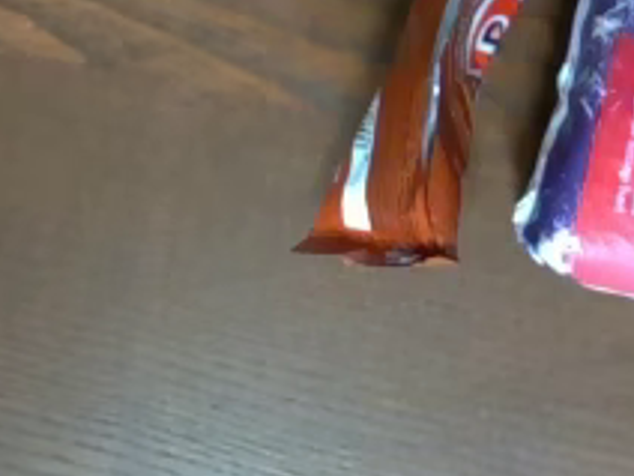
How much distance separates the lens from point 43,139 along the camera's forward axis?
32.3 cm

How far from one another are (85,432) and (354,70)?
0.483 feet

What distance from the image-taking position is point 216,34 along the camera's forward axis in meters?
0.319

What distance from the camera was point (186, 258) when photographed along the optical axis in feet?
1.043

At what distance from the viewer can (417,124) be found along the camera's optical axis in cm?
26.9

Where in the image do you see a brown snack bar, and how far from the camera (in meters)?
(474, 10), 0.287 meters

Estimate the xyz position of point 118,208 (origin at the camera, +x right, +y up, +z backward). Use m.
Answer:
(-0.066, 0.010, -0.320)

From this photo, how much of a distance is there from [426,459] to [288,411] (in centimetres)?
4.5

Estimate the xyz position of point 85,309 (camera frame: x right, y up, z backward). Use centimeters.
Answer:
(-7.7, -2.3, -32.0)

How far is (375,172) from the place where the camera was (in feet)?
0.894

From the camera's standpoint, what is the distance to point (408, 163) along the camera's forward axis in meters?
0.268

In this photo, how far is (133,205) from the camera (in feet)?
1.049

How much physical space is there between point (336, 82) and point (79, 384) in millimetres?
130

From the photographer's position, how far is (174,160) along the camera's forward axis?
0.319 metres
